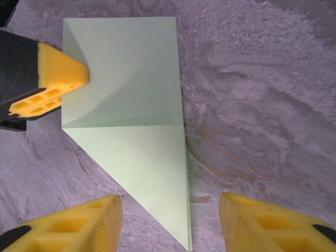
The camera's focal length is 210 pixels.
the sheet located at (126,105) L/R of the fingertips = left
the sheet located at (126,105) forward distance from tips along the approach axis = 9.1cm
